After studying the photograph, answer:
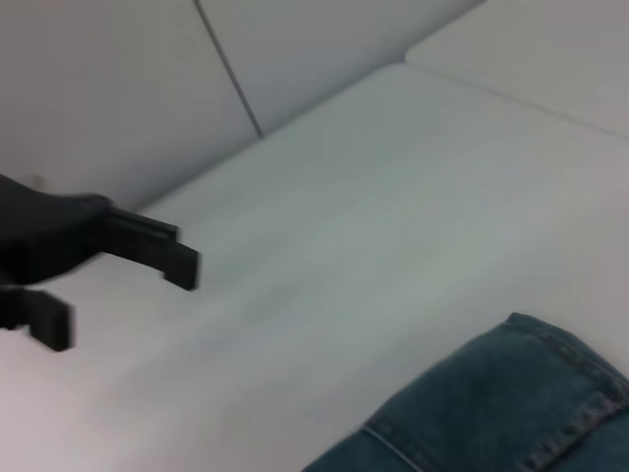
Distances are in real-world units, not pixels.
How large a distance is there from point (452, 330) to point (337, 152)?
0.28m

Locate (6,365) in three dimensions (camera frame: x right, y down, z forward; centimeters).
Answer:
(-28.6, 11.6, 54.6)

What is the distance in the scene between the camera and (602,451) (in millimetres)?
298

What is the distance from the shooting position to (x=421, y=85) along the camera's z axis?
662mm

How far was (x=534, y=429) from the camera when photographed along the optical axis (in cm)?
31.8

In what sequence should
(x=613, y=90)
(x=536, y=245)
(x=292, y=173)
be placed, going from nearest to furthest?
(x=536, y=245)
(x=613, y=90)
(x=292, y=173)

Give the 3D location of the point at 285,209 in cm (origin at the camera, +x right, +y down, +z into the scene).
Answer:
(-3.4, -2.7, 57.3)

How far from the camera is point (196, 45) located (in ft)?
2.01

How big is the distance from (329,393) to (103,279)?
30.8 centimetres

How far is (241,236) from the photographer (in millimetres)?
567

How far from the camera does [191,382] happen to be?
44.6 centimetres

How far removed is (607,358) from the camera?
1.106ft

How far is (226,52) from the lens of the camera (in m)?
0.63

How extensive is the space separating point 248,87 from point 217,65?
0.04m

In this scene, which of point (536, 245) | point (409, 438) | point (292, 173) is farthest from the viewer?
point (292, 173)

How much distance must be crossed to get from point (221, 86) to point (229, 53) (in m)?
0.04

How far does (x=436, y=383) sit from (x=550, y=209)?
0.18 metres

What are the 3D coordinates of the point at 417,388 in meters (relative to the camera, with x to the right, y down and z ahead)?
(0.057, 0.089, 0.351)

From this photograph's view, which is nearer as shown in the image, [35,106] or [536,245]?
[536,245]

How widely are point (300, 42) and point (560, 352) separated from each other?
1.492ft

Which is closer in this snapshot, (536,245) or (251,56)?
(536,245)

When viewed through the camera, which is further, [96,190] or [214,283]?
[96,190]

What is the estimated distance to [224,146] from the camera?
0.69 metres
